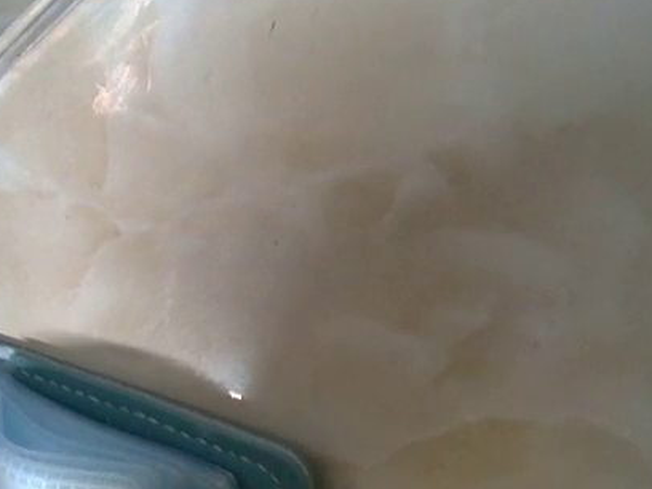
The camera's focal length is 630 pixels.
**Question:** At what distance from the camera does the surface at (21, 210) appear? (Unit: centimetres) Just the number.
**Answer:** 9.9

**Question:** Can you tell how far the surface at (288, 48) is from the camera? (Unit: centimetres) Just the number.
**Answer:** 7.8

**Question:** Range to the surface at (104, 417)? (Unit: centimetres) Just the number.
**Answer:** 9.8

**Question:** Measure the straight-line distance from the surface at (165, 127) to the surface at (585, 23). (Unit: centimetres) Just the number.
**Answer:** 5.2

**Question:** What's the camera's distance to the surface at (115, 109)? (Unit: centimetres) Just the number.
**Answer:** 8.9

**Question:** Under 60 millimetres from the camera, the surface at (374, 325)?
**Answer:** No.

